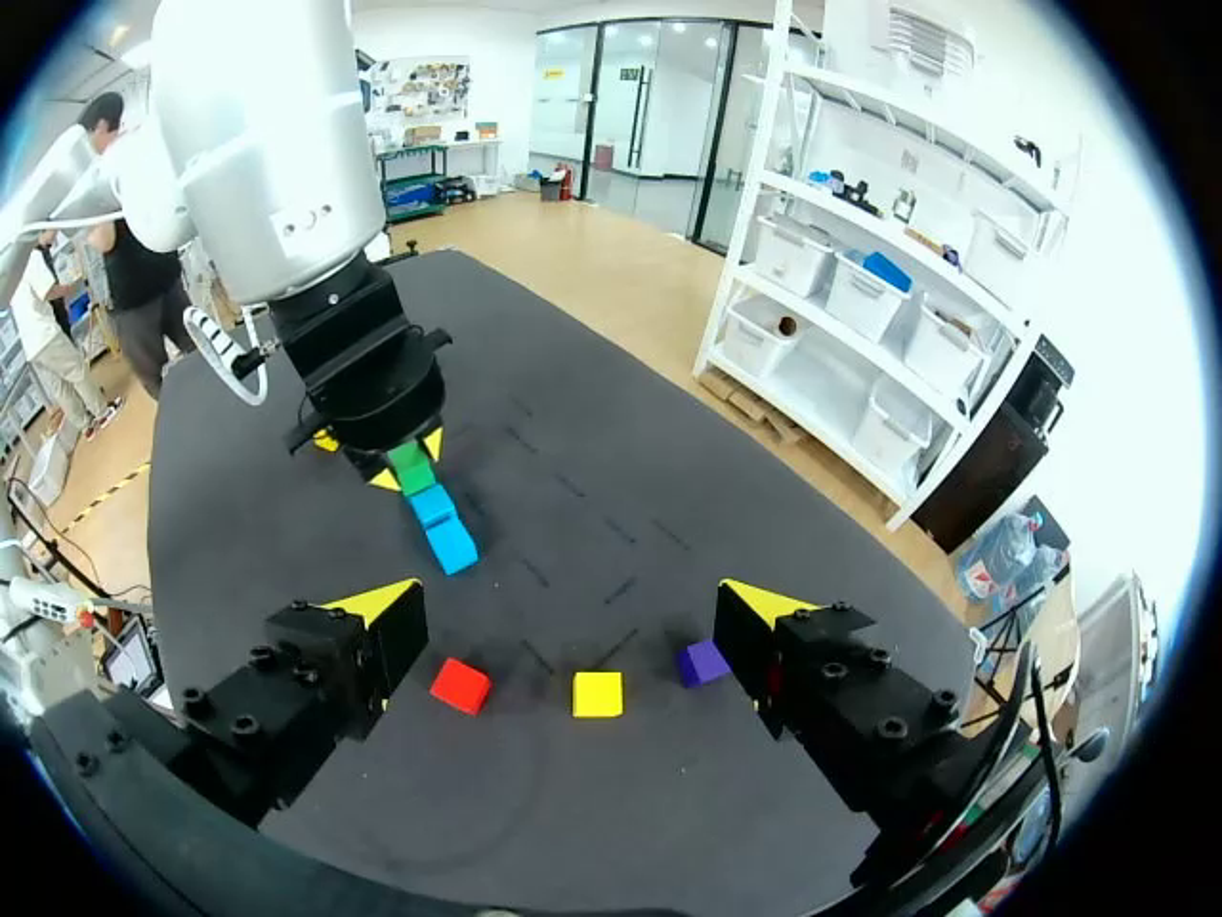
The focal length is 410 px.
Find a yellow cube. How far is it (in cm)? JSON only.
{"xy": [596, 688], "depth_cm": 23.3}
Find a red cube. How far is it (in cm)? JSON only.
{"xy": [461, 686], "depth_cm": 22.3}
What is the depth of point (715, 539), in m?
0.358
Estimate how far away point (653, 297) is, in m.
2.239
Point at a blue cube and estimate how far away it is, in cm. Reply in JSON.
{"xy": [451, 543], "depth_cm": 29.9}
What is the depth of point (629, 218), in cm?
330.0
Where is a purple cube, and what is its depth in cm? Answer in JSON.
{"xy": [701, 663], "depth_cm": 24.7}
